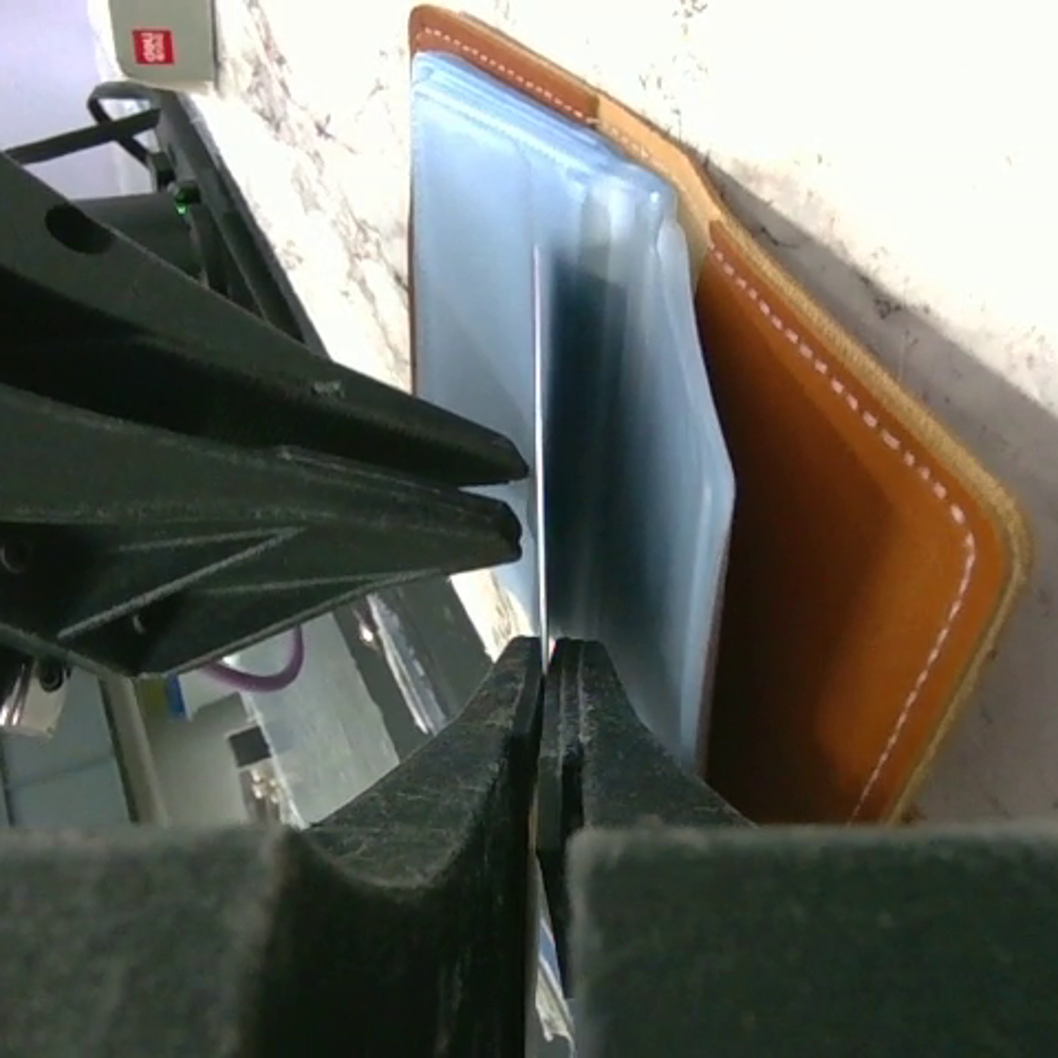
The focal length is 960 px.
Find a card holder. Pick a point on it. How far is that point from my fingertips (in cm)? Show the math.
Where the fingertips would meet: pixel (556, 653), depth ≈ 14.9 cm
Card holder: pixel (549, 252), depth ≈ 14.6 cm
Forward = object depth - fingertip depth = 14.6 - 14.9 = -0.3 cm
Right of the fingertips ≈ -0.1 cm
Down from the fingertips ≈ -6.1 cm
Total distance = √(forward² + right² + down²) = √((-0.3)² + (-0.1)² + (-6.1)²) = 6.1 cm
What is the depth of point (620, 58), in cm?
13.7
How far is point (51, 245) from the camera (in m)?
0.141
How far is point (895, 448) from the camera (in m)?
0.095
